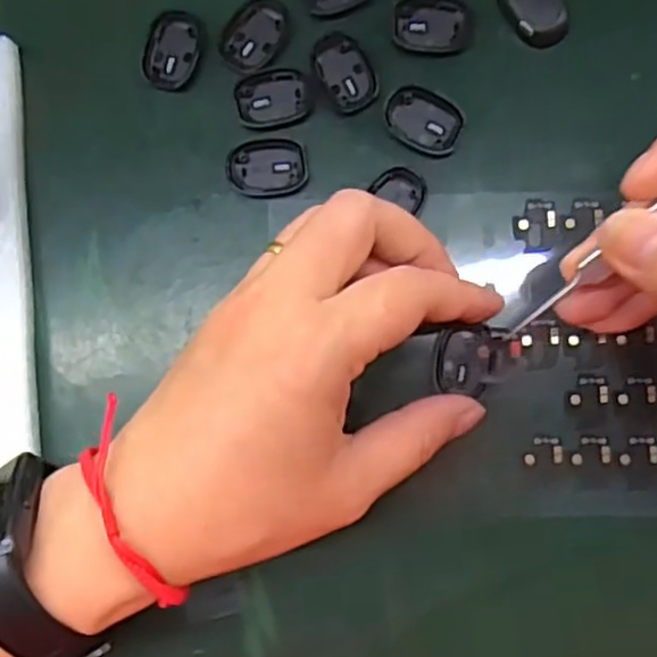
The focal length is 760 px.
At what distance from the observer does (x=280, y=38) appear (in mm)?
272

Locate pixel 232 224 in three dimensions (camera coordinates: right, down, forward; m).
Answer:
(-0.034, -0.037, 0.271)

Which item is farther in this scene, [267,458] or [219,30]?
[219,30]

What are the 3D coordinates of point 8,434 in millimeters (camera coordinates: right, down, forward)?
(-111, 37, 261)

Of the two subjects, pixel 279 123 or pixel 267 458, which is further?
pixel 279 123

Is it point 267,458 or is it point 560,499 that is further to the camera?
point 560,499

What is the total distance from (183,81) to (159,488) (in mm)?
150

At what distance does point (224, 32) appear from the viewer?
273mm

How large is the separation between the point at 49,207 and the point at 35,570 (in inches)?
5.18

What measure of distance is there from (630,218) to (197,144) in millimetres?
150

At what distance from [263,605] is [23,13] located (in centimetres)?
22.9

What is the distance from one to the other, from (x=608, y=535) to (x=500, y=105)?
0.499 ft

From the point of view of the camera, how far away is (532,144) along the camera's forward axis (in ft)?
0.869

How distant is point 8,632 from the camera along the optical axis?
0.200 meters

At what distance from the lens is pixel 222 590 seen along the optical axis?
0.263m

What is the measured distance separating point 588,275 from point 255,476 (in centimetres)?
11.1

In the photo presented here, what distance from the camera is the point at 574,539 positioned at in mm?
256

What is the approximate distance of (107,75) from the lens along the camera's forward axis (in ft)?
0.897

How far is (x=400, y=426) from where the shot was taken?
0.237 m

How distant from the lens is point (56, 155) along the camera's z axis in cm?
27.4

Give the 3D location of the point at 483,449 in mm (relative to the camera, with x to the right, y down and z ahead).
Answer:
(53, 41, 260)
